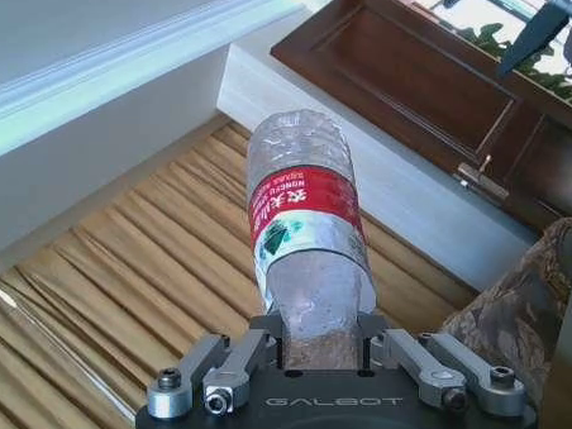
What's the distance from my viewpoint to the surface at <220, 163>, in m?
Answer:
approx. 3.15 metres
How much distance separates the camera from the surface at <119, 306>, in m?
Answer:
approx. 2.37 metres
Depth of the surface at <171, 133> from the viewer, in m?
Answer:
approx. 2.62 metres
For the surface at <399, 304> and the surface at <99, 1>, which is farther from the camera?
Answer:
the surface at <399, 304>
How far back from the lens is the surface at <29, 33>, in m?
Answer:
approx. 1.79 metres
